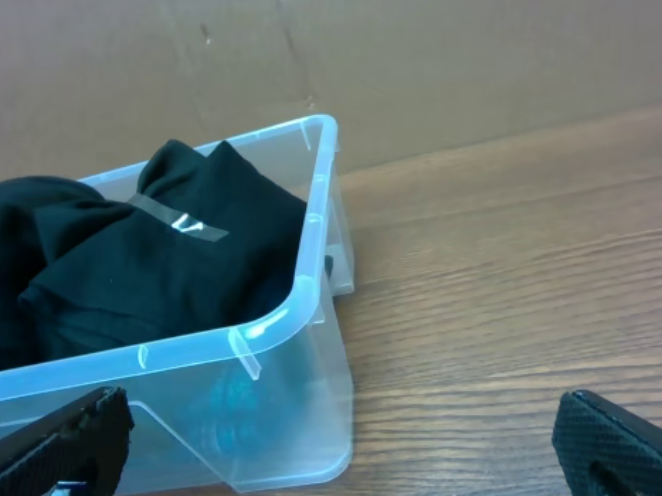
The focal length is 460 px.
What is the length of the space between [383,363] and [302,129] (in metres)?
0.21

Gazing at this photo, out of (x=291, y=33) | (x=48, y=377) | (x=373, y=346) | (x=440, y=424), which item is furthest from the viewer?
(x=291, y=33)

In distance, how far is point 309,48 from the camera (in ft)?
1.84

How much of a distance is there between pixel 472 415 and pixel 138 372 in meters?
0.19

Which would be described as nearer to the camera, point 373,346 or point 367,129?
point 373,346

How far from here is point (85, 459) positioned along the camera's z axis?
3.20 inches

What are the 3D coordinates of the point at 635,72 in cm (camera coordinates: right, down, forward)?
(36.6, -21.0, 53.7)

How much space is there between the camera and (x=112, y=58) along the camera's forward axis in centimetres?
59.0

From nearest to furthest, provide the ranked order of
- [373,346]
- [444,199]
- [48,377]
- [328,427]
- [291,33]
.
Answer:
[48,377] → [328,427] → [373,346] → [444,199] → [291,33]

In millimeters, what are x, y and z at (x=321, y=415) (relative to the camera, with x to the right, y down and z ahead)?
(-5, 88, 241)

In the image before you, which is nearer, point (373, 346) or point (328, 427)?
point (328, 427)

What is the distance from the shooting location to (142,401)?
0.22 m

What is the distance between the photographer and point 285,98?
1.958 ft

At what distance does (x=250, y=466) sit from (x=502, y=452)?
0.14 metres

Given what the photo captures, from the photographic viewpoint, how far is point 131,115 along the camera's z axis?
629mm

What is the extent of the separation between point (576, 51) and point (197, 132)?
0.49 metres

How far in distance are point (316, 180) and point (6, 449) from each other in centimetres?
24.2

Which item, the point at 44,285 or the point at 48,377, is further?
the point at 44,285

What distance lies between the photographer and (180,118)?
24.60 inches

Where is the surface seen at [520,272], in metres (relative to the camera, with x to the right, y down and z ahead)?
(0.153, 0.020, 0.367)

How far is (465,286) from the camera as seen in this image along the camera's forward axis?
373 millimetres

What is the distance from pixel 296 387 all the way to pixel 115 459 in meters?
0.13

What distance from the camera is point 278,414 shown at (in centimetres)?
22.6
